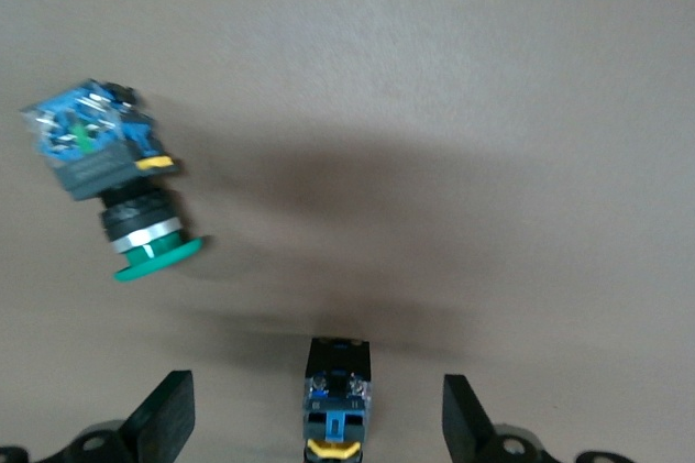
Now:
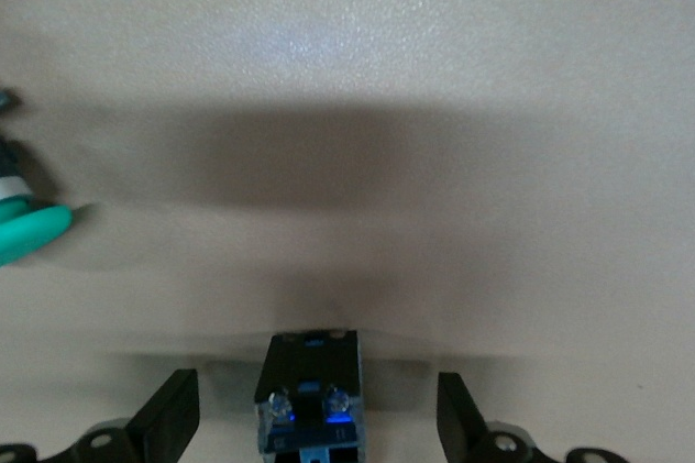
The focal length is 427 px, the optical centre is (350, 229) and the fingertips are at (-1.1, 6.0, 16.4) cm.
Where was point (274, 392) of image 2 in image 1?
[316, 373]
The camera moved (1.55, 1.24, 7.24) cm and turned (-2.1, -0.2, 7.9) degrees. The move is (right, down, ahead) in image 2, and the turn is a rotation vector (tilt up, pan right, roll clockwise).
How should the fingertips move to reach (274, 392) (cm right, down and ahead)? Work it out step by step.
Match in image 1: (316, 373)
Lens distortion: small
With the camera's turn undone = (316, 373) rotated by (2.1, 0.2, -7.9) degrees = (337, 359)
Parallax in x = 337 - 274 = 63 px
Pixels from centre = 337 - 350 = -13 px
Depth = (focal length × move right - pixels from centre × move ahead) / parallax = (427 × 1.55 - (-13) × 7.24) / 63 = (661.85 - (-94.12)) / 63 = 755.97 / 63 = 12.0 cm
Right of the camera = (x - centre x) × depth / focal length = (274 - 350) × 12.0 / 427 = -2.1 cm
Down from the camera = (y - centre y) × depth / focal length = (392 - 229) × 12.0 / 427 = 4.6 cm
From the fingertips = (right, down, depth) - fingertips = (-2.1, 4.6, 12.0) - (-1.1, 6.0, 16.4) = (-1.0, -1.4, -4.4) cm
If I closed now, would that point be between the fingertips? no
